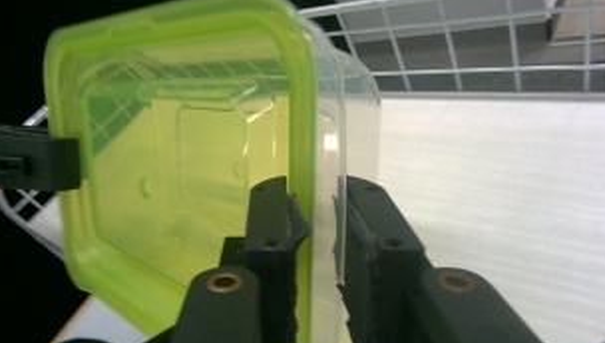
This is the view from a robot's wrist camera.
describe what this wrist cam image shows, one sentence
A black gripper has its fingers on the edge of a clear plastic box with a translucent lime-green lid, with white wire mesh and a white surface behind it.

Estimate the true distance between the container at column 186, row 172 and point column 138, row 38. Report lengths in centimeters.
approximately 5.9 cm

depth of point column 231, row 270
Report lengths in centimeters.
approximately 6.9 cm

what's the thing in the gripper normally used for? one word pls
Storage

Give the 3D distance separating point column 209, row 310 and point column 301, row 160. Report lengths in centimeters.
approximately 4.4 cm

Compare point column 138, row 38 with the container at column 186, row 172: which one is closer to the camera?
point column 138, row 38

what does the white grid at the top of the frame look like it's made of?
Coated metal wire

